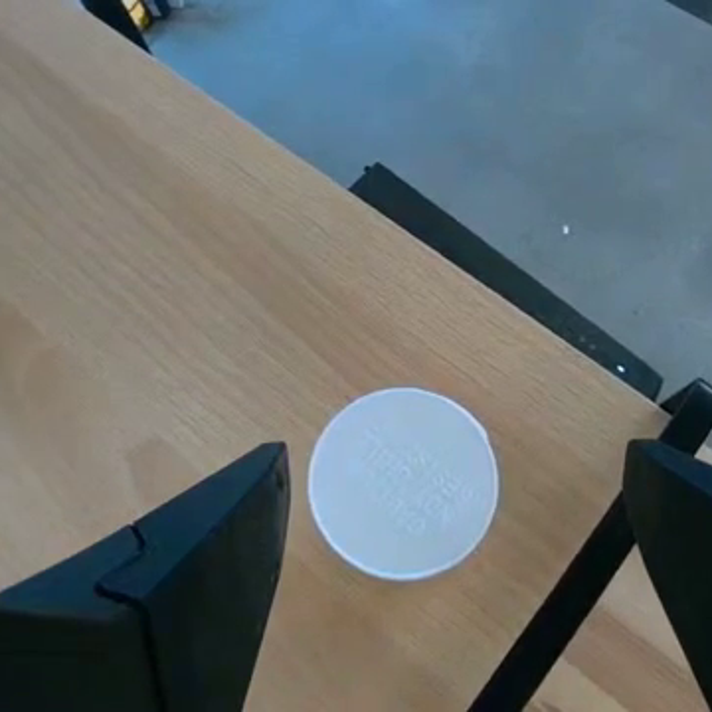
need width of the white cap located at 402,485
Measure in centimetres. around 4.5 cm
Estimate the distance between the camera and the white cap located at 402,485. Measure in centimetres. around 14.9 cm
